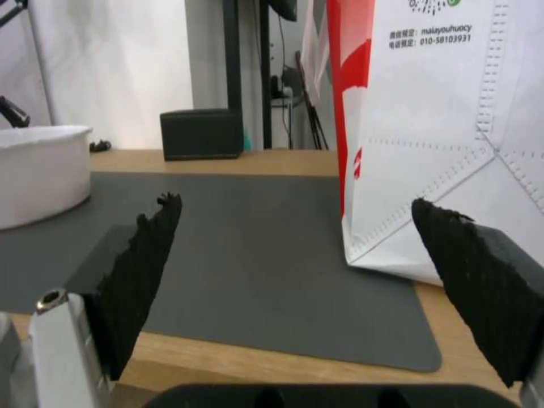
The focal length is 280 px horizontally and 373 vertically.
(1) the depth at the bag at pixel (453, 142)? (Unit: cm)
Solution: 22cm.
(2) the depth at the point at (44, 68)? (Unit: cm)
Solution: 94cm.
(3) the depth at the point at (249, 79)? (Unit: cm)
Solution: 137cm.
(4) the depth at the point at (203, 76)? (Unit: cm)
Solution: 93cm.
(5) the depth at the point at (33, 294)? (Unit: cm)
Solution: 29cm.
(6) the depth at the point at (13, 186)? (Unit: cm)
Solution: 38cm.
